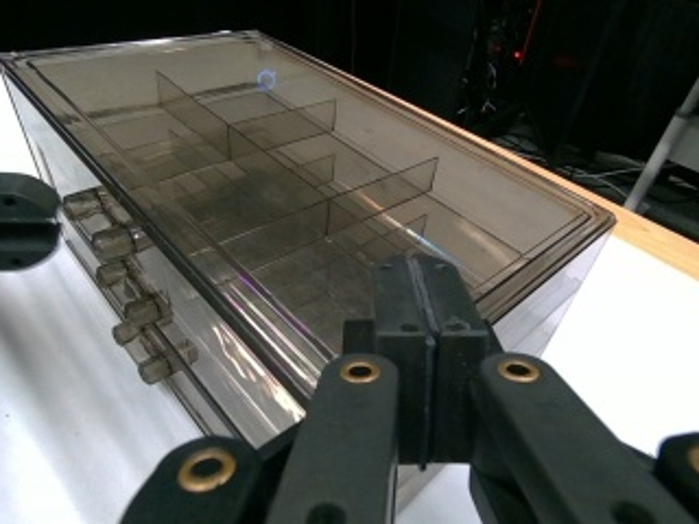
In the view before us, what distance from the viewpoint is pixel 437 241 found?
0.761 ft

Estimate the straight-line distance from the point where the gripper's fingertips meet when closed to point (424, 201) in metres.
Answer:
0.13

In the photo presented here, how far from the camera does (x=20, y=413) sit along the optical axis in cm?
19.8

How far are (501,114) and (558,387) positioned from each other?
2.14 metres

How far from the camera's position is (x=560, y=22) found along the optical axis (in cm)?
158.1

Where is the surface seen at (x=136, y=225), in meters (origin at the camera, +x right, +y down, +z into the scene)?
(-0.062, -0.011, 0.141)

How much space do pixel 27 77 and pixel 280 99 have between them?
13.1 centimetres

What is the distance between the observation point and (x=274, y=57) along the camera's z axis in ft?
0.93

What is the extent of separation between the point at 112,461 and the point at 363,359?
0.16 metres

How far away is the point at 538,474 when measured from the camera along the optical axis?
5.2cm

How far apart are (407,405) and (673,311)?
28.0cm

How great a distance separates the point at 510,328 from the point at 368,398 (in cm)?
7.7

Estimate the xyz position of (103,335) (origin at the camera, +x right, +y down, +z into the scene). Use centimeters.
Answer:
(-11.7, 3.5, 23.0)

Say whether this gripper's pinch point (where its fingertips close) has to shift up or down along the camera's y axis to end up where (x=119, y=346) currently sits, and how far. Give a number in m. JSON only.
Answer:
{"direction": "down", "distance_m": 0.027}

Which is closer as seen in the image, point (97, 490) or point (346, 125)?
point (97, 490)

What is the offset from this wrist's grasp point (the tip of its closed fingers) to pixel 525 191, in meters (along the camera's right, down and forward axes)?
(0.058, -0.038, 0.078)

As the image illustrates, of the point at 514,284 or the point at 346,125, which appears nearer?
the point at 514,284

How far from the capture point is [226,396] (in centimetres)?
14.4

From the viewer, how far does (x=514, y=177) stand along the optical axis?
0.19 meters

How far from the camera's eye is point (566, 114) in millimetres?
1465

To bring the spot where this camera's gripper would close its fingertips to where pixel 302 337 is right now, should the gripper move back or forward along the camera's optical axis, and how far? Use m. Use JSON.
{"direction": "back", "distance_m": 0.018}

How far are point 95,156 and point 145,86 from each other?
11.1cm

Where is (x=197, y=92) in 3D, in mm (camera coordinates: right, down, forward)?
(-87, -98, 276)

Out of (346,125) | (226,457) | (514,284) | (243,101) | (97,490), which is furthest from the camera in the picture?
(243,101)

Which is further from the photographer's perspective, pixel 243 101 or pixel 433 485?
pixel 243 101

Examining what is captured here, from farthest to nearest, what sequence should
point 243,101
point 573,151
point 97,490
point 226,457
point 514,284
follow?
point 573,151, point 243,101, point 97,490, point 514,284, point 226,457

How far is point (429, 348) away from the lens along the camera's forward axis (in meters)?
0.08
